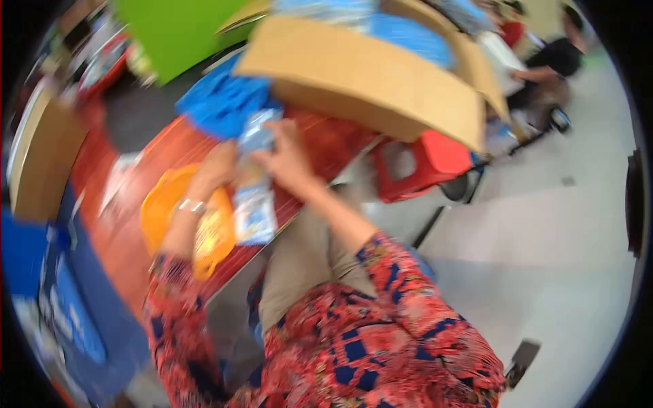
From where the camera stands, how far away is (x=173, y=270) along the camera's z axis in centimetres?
22.1

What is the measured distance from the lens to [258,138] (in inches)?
16.54

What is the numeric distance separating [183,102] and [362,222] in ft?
1.655

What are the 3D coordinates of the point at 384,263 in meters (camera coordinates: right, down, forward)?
(0.106, 0.098, 0.332)

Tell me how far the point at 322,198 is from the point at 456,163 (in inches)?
30.55

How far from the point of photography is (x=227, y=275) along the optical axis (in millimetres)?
407

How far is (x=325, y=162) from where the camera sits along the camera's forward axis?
0.456 m

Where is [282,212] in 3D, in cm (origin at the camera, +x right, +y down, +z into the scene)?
(-8.5, 1.7, 46.1)

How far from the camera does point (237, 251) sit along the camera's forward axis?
0.429 m

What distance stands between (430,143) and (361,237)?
627 mm

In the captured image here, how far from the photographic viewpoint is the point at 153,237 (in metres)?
0.306

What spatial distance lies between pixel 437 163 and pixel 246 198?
75.0 cm

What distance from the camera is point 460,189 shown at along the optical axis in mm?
1288

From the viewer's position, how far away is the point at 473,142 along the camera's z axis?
0.250 m

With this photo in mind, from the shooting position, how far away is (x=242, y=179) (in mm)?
425

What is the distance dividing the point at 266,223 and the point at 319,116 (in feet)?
0.905

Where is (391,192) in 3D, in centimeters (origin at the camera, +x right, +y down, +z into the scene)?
(38.8, -6.7, 111.8)
